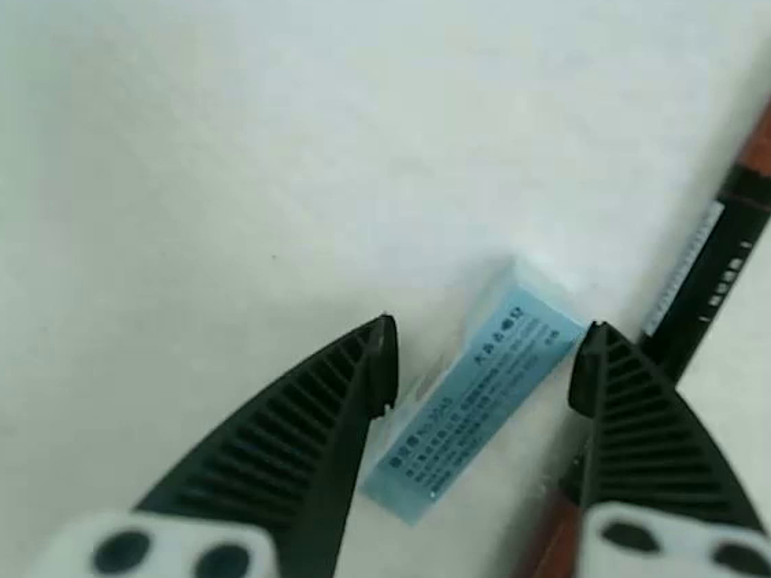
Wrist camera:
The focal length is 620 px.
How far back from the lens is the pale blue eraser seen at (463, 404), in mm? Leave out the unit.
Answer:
134
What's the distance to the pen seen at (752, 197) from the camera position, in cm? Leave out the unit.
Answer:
11.6
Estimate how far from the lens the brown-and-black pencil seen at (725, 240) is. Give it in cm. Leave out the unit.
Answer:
12.0
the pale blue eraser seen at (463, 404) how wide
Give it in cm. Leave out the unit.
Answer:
1.9
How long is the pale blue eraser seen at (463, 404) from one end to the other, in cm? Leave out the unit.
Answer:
6.5
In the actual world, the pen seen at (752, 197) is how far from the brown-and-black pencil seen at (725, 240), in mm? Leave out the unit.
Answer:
9
